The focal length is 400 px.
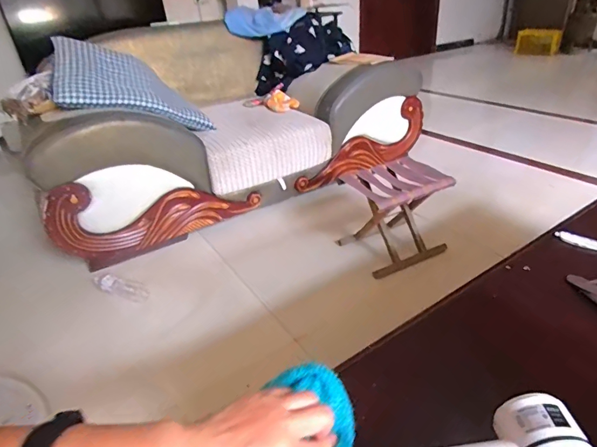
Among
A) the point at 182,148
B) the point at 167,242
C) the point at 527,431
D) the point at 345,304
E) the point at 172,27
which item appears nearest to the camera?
the point at 527,431

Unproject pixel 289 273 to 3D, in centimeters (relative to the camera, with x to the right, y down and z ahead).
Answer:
(-4.3, 23.6, 190.9)

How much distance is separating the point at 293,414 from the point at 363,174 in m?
1.246

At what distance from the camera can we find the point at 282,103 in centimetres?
210.1

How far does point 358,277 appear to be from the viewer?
1.406 m

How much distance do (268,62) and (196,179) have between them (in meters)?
0.953

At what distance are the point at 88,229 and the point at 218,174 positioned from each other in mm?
526

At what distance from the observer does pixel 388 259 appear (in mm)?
1421

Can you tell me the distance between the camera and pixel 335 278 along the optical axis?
142.0 cm

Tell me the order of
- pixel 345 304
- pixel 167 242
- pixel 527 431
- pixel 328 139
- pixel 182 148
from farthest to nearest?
pixel 328 139
pixel 167 242
pixel 182 148
pixel 345 304
pixel 527 431

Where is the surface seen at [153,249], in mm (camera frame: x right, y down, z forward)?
(-594, 108, 1670)

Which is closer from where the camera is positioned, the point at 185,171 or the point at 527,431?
the point at 527,431

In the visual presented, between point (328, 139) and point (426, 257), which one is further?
point (328, 139)

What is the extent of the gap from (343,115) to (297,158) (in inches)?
13.27

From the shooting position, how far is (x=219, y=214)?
68.93 inches

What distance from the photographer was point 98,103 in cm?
153.0

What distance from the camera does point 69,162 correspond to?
1.389 m

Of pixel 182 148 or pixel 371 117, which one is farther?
pixel 371 117

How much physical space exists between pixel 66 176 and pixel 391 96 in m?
1.493

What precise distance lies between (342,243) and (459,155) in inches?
44.89

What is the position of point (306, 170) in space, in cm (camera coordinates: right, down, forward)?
(3.9, -24.8, 190.7)

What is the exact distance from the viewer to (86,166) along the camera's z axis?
1.421 m

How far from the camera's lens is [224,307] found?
1.877m
